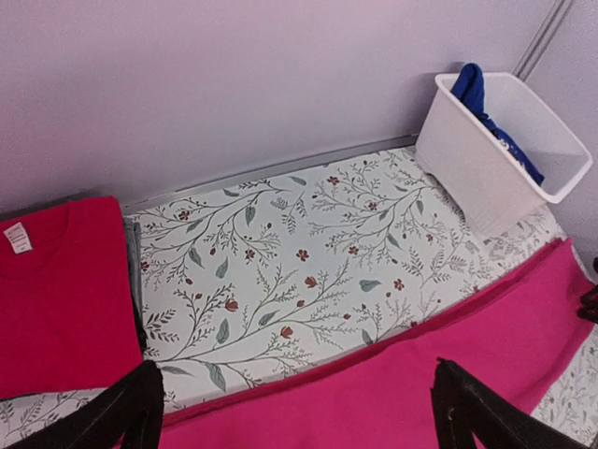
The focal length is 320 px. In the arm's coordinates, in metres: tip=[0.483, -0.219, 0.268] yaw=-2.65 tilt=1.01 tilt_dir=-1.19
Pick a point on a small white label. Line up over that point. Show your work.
Small white label: at (21, 240)
Going straight down, the gripper lands at: (256, 393)
Error right in the picture ≈ -0.289 m
Error up in the picture ≈ 0.119 m
Picture right, in the arm's axes = (cos(yaw), sin(yaw)) = (cos(-2.65), sin(-2.65)) = (-0.882, -0.472)
Picture up, in the arm's axes = (-sin(yaw), cos(yaw)) = (0.472, -0.882)
Move = error right × picture right + error up × picture up = -0.289 × (-0.882, -0.472) + 0.119 × (0.472, -0.882) = (0.311, 0.031) m
Goal = tip + move = (0.483, -0.219) + (0.311, 0.031) = (0.794, -0.188) m
Length of the move = √(0.311² + 0.031²) = 0.313 m
Already lined up (within 0.02 m)? 0.313 ≥ 0.02, so no
